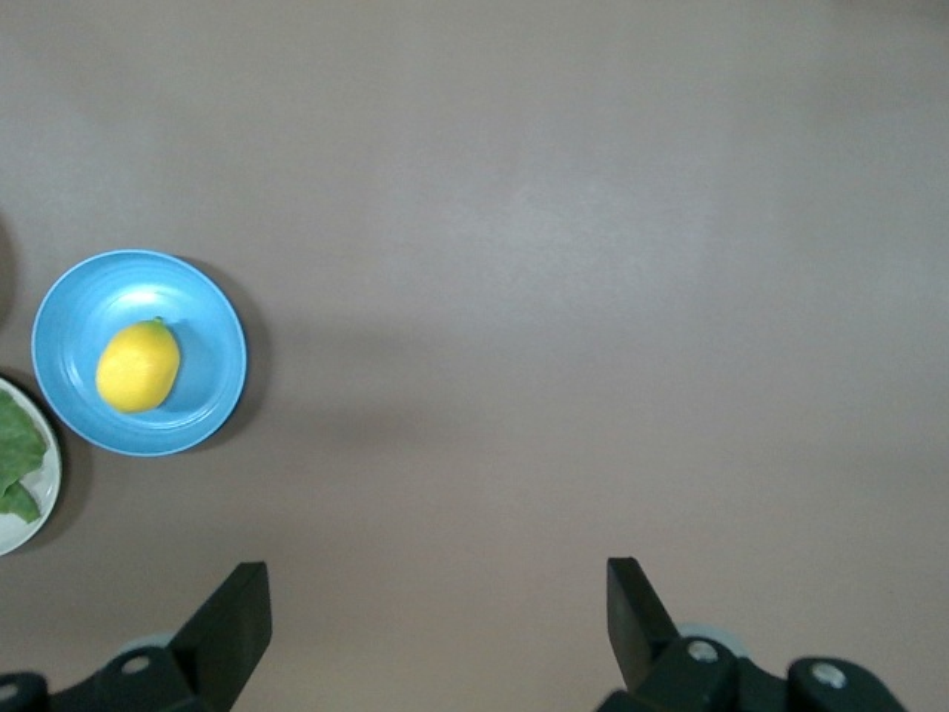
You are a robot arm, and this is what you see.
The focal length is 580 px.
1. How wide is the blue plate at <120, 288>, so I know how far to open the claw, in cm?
About 19.8 cm
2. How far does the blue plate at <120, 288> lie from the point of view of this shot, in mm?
About 552 mm
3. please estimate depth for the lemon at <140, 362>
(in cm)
About 50.7 cm
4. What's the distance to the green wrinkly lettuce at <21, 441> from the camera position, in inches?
About 22.1 in
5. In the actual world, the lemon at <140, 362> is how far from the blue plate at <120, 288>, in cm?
About 9.6 cm
